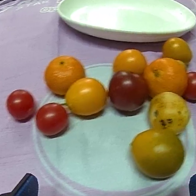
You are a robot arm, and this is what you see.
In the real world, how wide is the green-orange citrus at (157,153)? 4 centimetres
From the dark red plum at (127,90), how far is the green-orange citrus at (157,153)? 6 centimetres
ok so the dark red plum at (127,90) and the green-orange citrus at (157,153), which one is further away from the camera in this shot the dark red plum
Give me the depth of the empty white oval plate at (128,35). 22 centimetres
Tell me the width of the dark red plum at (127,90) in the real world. 4 centimetres
